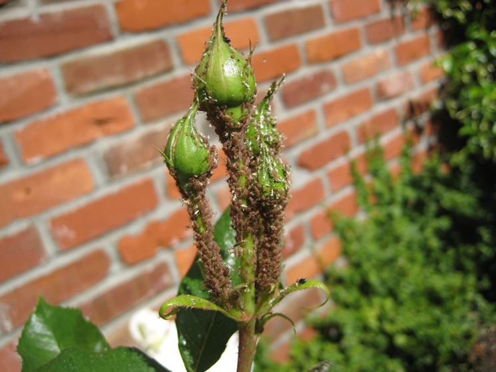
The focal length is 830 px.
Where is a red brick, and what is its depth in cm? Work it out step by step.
Location: (73, 128)
Endpoints: (20, 147), (129, 110)
Apparent span = sqrt((129 - 20)**2 + (147 - 110)**2) = 115 px
Actual span ~ 18.5 cm
Distance = focal length * actual span / apparent span = 830 * 18.5 / 115 = 133.5 cm
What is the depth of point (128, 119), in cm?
141.7
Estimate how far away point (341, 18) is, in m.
1.891
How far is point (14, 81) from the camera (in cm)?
123.4
